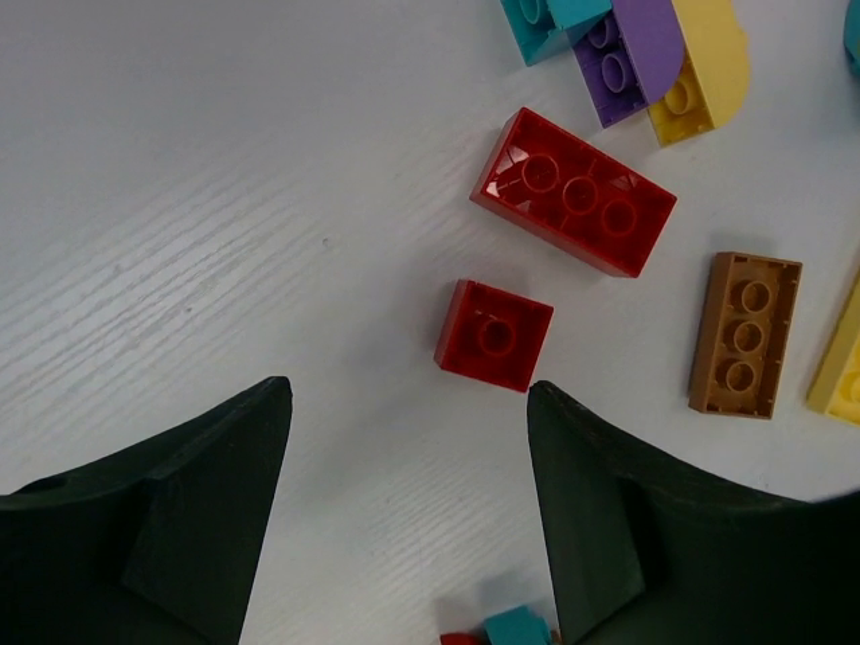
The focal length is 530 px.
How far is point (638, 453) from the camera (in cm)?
9.1
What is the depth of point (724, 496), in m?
0.07
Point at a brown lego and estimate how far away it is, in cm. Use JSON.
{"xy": [750, 289], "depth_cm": 20.4}
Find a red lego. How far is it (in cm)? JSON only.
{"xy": [547, 182], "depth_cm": 17.5}
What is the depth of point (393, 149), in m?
0.18
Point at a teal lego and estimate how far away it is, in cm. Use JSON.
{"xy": [518, 625], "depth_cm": 20.9}
